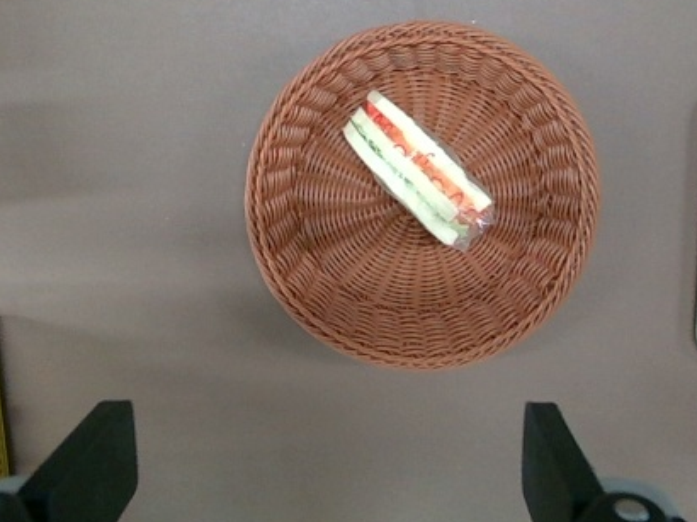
**What is the remaining forward travel for the fingers to reach the basket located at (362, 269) in cm? Digits only.**
42.6

**Can you confirm the jaws are lined up with the basket to within 4 cm?**
nope

